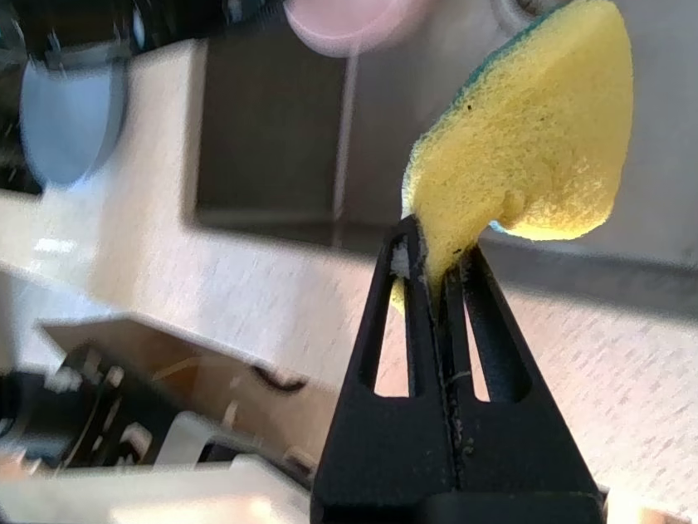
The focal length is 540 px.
the surface at x=103, y=26 depth from viewpoint: 31 cm.
foreground pick, the surface at x=680, y=308 vs the surface at x=29, y=390: The surface at x=680, y=308.
the surface at x=109, y=224 depth estimate: 60 cm.
distance between the surface at x=109, y=224 and the surface at x=65, y=171: 8 cm.
farther object (the surface at x=70, y=173 | the surface at x=563, y=369): The surface at x=70, y=173.
the surface at x=65, y=171 z-depth: 61 cm.
the surface at x=103, y=26 / the surface at x=563, y=369 distance: 33 cm.
